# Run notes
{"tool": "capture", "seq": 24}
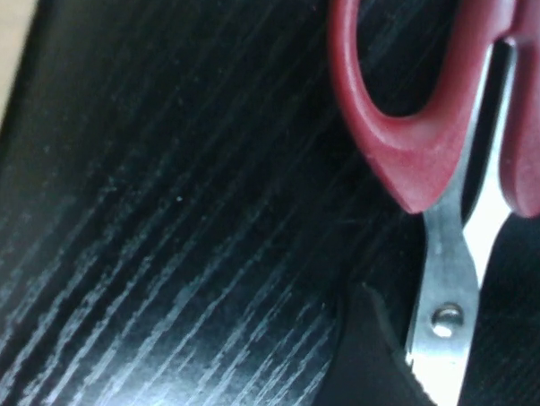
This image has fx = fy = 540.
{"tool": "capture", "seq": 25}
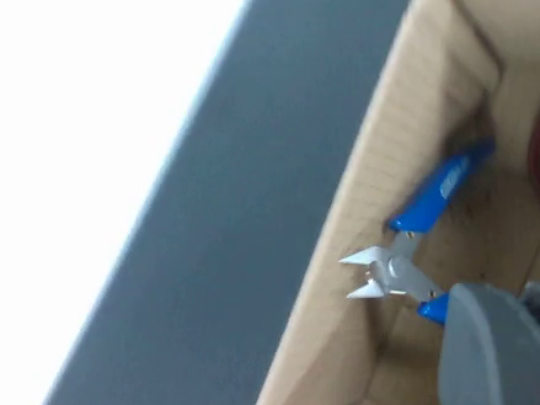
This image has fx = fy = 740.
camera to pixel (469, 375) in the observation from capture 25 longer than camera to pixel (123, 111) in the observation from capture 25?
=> no
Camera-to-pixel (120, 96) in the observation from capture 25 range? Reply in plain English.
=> The camera sees pixel (120, 96) in the observation from capture 25 at a depth of 0.485 m.
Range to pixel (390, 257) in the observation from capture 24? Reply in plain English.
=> The picture puts pixel (390, 257) in the observation from capture 24 at a depth of 0.117 m.
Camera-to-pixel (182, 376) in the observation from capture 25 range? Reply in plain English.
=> As far as I can tell, pixel (182, 376) in the observation from capture 25 is 0.483 m from the camera.
